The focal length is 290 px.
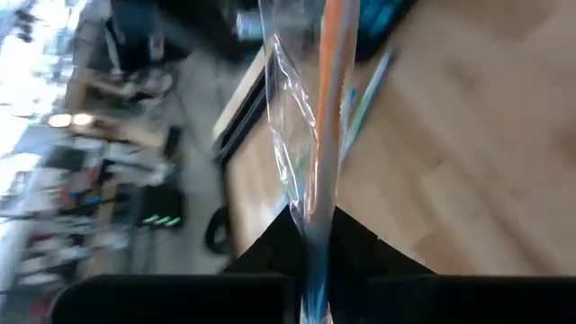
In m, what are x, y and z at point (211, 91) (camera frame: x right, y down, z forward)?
(-0.987, -0.922, 3.653)

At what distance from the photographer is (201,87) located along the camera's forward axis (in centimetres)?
396.2

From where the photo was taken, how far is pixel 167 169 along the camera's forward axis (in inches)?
154.82

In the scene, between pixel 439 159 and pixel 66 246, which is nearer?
pixel 439 159

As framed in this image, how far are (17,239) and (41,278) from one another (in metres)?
0.488

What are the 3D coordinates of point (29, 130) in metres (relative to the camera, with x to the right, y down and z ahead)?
(-3.046, -0.397, 3.372)

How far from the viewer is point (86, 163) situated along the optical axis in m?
3.536

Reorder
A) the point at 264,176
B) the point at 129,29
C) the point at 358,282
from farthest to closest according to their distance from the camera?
the point at 264,176, the point at 129,29, the point at 358,282

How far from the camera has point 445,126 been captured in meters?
0.288

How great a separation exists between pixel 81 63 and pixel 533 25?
4745 millimetres

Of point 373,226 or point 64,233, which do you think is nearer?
point 373,226

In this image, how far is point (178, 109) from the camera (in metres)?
4.387

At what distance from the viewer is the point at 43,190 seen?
10.745 feet

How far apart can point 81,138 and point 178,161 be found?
117.8 cm

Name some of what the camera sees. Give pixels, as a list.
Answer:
- clear wrapper (328, 118)

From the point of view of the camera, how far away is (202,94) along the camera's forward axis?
385.8 cm

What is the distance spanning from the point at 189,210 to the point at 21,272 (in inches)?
70.75

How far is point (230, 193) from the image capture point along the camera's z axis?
0.655 m
